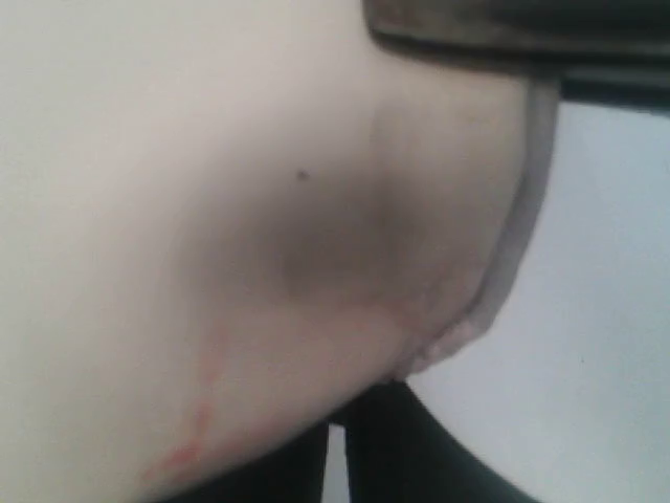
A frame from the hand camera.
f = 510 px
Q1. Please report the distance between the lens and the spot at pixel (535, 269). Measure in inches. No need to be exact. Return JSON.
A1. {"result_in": 10}

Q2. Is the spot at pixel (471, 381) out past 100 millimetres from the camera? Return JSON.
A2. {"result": true}

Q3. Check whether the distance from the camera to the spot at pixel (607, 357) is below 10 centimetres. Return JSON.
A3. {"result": false}

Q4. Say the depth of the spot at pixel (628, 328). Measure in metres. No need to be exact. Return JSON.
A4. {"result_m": 0.29}

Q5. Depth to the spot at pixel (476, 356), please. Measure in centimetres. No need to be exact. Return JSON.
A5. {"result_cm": 22}

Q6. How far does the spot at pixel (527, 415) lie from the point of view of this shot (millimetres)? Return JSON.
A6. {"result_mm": 232}

